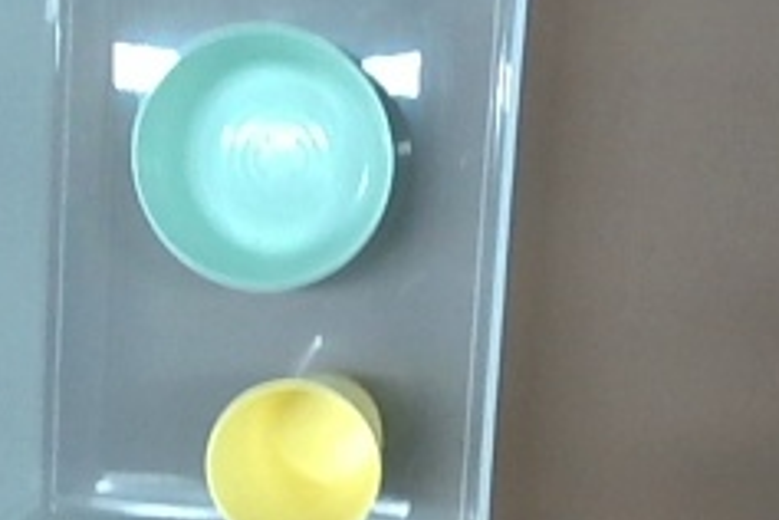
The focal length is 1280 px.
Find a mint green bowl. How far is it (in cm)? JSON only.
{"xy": [264, 133], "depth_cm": 62.9}
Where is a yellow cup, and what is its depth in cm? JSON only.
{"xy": [294, 462], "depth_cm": 59.9}
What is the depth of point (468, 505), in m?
0.622
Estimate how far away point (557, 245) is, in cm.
63.5
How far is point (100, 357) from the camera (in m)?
0.639
